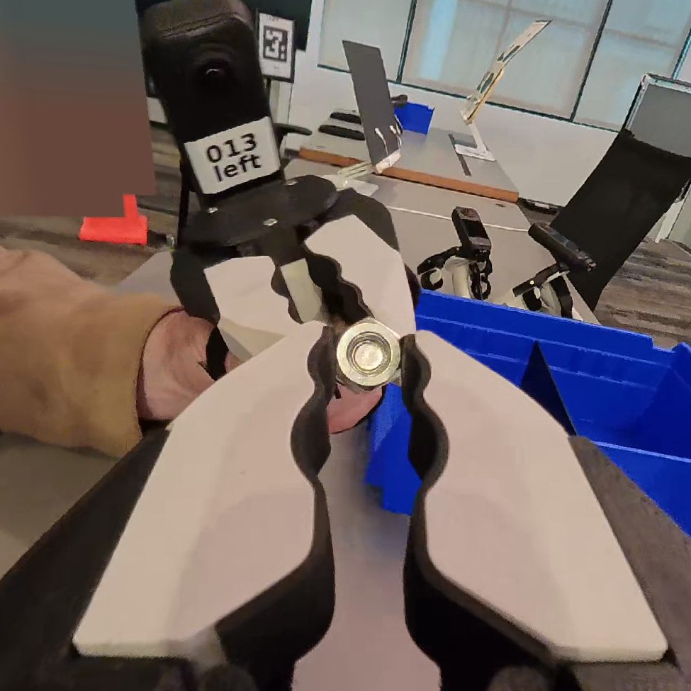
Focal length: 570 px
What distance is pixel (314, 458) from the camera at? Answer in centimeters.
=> Approximately 10.0 centimeters
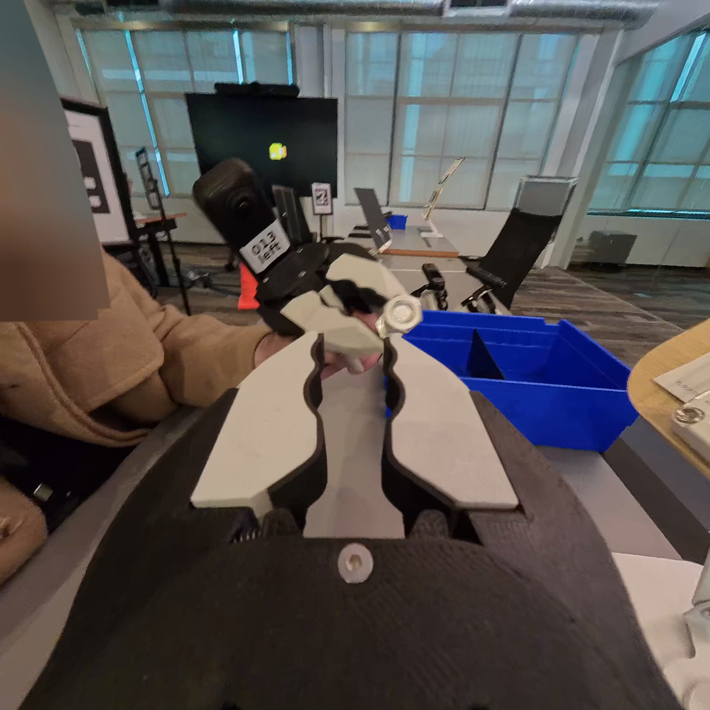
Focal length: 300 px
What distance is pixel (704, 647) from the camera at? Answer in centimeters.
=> Approximately 21.1 centimeters
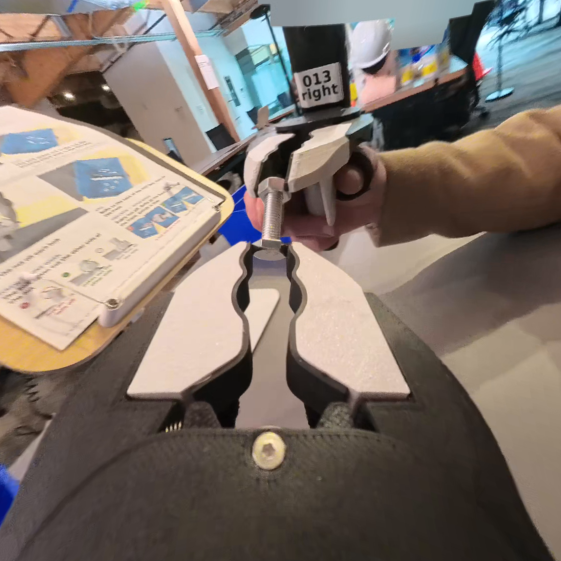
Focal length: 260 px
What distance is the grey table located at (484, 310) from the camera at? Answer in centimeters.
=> Approximately 29.6 centimeters
